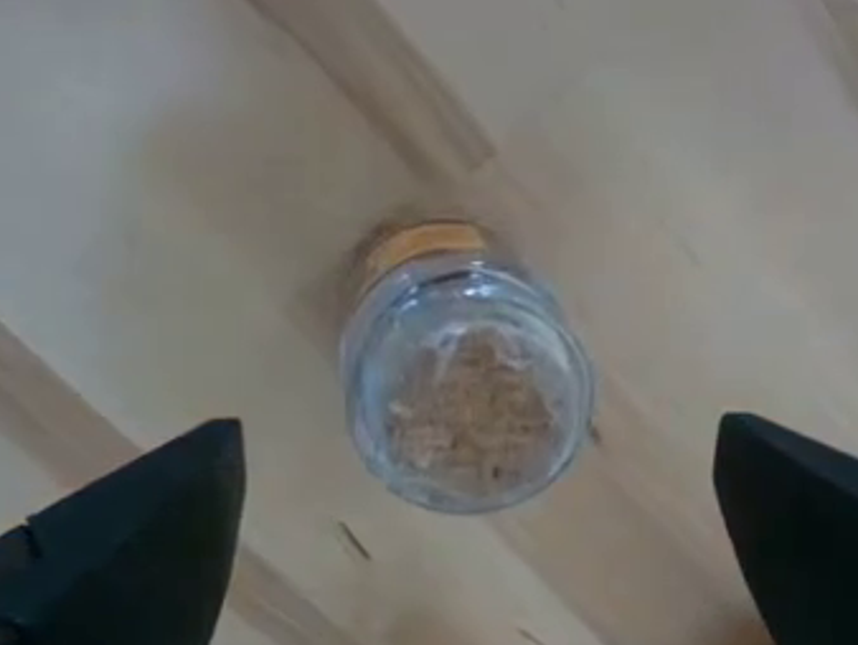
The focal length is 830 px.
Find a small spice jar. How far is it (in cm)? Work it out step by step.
Pixel: (468, 379)
Endpoints: (341, 366), (590, 366)
Apparent size = 590 - 341 = 249 px
True size: about 3.8 cm
Depth = focal length * true size / apparent size = 830 * 3.8 / 249 = 12.7 cm
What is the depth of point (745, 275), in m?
0.181
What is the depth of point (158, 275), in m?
0.171
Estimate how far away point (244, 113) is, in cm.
16.3
